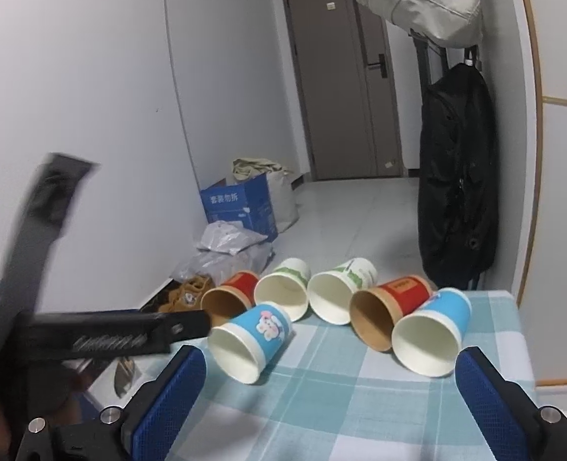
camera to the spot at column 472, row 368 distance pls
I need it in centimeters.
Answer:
around 8.0 cm
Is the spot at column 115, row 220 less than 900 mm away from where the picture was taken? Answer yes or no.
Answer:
no
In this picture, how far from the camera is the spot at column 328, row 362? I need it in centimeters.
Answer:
around 31.2 cm
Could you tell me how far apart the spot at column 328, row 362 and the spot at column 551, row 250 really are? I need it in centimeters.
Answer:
around 37.4 cm
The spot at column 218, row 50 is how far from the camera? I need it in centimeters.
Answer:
around 170.8 cm
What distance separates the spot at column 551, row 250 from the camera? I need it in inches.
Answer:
around 13.0 in
